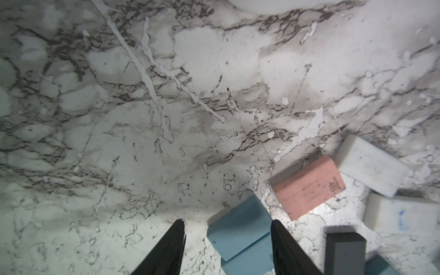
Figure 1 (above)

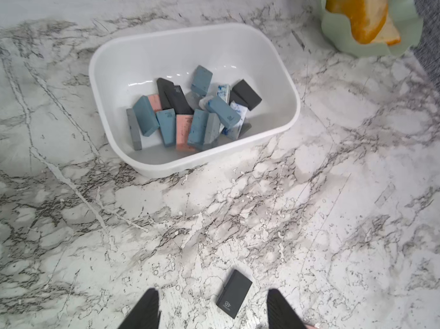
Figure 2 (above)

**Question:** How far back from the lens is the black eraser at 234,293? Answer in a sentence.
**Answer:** The distance between the lens and the black eraser at 234,293 is 251 millimetres.

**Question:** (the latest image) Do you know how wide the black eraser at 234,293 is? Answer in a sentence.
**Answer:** The estimated width of the black eraser at 234,293 is 27 millimetres.

